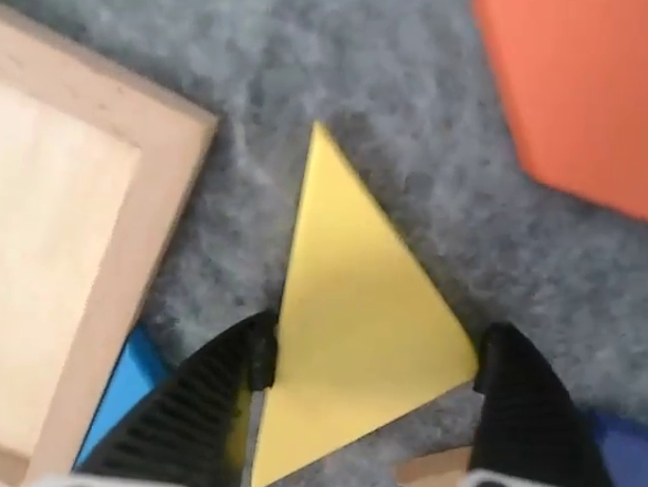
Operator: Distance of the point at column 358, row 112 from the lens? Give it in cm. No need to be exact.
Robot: 10 centimeters
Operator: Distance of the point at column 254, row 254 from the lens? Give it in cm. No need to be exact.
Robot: 11 centimeters
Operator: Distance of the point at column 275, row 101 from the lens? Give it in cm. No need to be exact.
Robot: 10 centimeters
